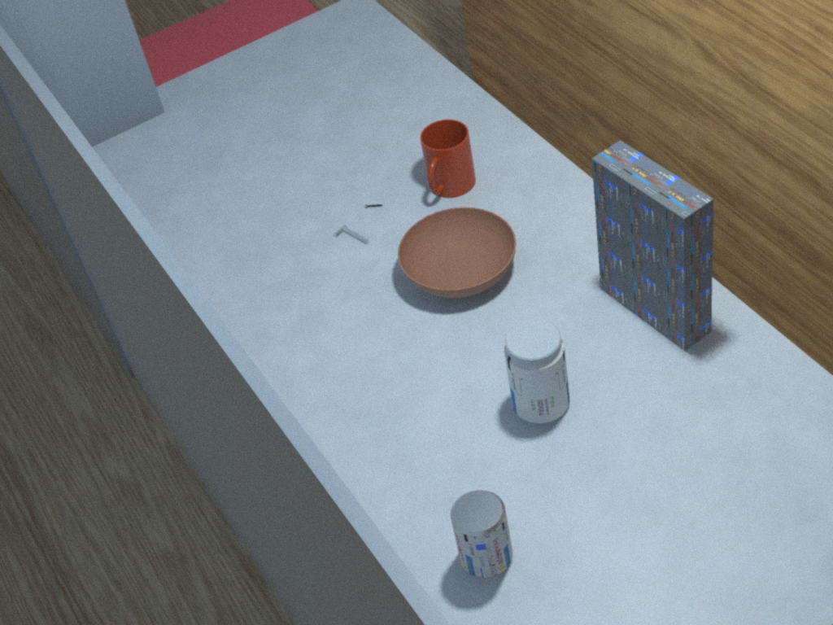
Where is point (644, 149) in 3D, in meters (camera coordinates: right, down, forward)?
(0.456, -0.326, 2.640)

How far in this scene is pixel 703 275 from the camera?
6.396 ft

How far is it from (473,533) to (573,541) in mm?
174

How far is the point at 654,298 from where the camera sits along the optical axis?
202.4 cm

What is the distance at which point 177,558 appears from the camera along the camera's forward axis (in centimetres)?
267.8

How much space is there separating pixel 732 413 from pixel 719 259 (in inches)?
27.88

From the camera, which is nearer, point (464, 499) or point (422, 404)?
point (464, 499)

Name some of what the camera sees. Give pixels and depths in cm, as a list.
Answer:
- hex key (351, 233): 232.8 cm
- bowl (457, 251): 225.8 cm

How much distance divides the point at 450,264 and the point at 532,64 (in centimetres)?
82.3

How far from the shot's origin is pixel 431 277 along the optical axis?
2224 millimetres

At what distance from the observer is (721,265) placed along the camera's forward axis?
8.522ft

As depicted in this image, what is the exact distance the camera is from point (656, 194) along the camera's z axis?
1.880 metres

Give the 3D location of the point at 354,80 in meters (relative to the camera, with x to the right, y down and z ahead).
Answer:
(-0.125, -0.464, 2.651)

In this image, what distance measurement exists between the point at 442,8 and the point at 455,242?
1.809m

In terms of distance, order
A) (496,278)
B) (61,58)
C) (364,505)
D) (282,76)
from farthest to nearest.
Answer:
(282,76) > (61,58) > (496,278) > (364,505)

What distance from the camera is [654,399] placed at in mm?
1981

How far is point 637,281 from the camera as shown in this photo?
2.041 m

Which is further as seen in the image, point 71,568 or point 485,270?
point 71,568
